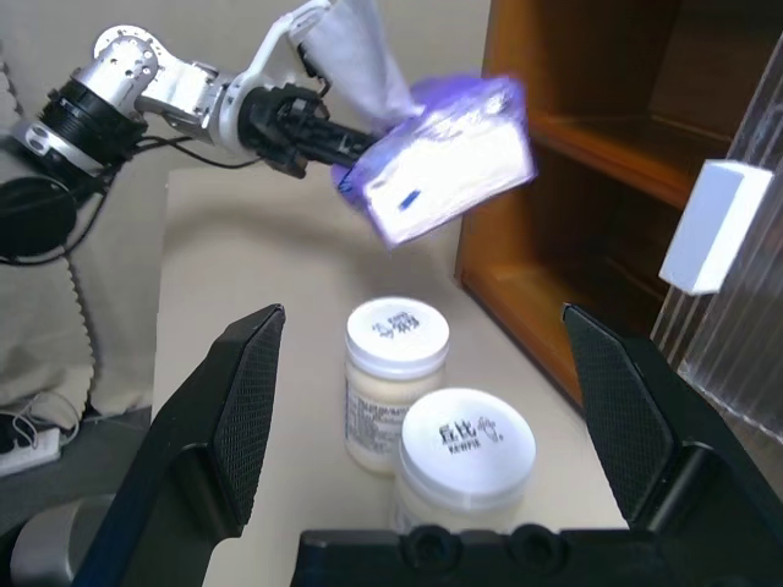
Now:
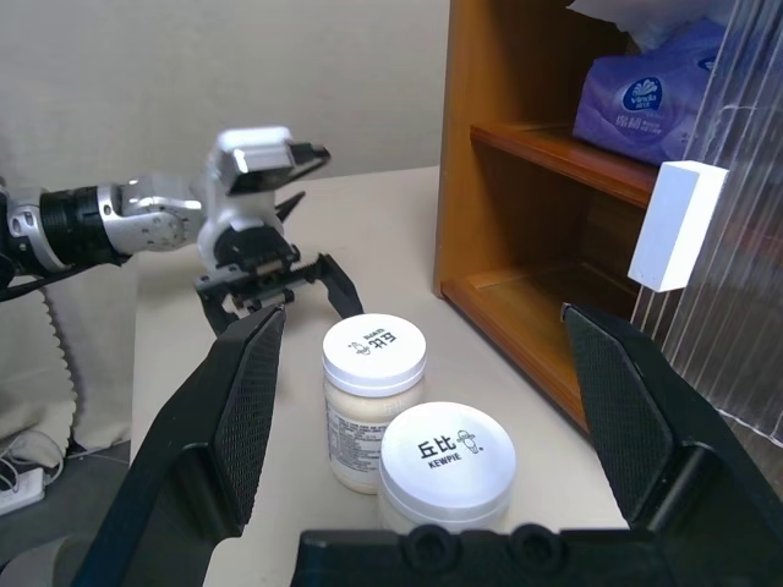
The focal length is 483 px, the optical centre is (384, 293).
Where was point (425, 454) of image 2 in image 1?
[445, 439]
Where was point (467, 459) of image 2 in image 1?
[487, 446]
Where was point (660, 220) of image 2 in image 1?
[697, 221]
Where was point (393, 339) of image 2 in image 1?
[416, 324]
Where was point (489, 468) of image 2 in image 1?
[509, 456]
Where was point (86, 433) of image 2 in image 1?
[102, 398]
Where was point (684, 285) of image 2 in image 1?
[716, 289]
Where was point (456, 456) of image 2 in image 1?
[476, 443]
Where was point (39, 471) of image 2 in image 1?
[56, 431]
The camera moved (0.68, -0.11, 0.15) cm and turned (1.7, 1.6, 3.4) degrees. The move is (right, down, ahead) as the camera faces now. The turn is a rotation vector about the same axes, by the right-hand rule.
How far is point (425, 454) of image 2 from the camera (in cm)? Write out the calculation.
Same point in image 1: (445, 439)
Lens distortion: small
Corrected for the turn = (445, 439) rotated by (-1.7, -1.6, -3.4) degrees = (441, 451)
Parallax in x = 441 - 425 = 16 px
Pixels from centre = 441 - 384 = 57 px
Depth = (focal length · move right - pixels from centre · move ahead) / parallax = (483 · 0.68 - 57 · 0.15) / 16 = (328.44 - 8.55) / 16 = 319.89 / 16 = 20.0 cm
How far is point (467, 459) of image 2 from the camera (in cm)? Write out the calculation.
Same point in image 1: (487, 446)
Lens distortion: small
Corrected for the turn = (487, 446) rotated by (-1.7, -1.6, -3.4) degrees = (483, 455)
Parallax in x = 483 - 467 = 16 px
Pixels from centre = 483 - 384 = 99 px
Depth = (focal length · move right - pixels from centre · move ahead) / parallax = (483 · 0.68 - 99 · 0.15) / 16 = (328.44 - 14.85) / 16 = 313.59 / 16 = 19.6 cm
